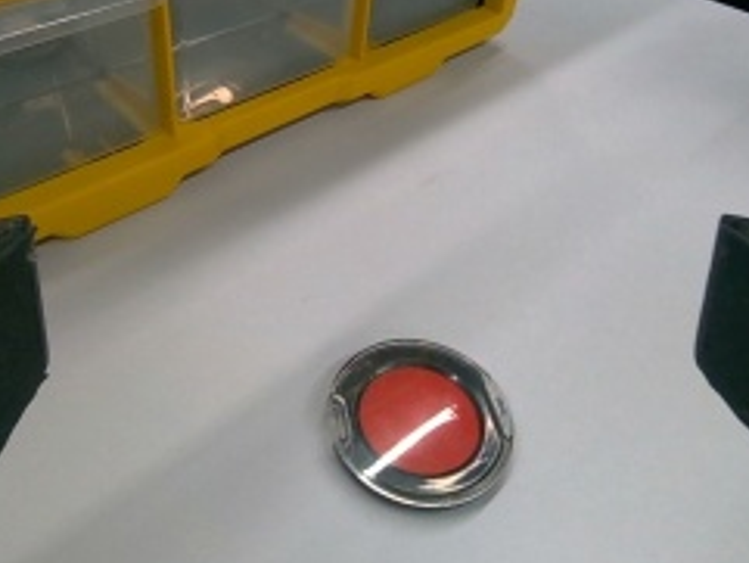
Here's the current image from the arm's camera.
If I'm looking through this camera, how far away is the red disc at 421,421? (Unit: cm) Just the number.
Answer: 22.5
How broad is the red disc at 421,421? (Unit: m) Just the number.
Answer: 0.039
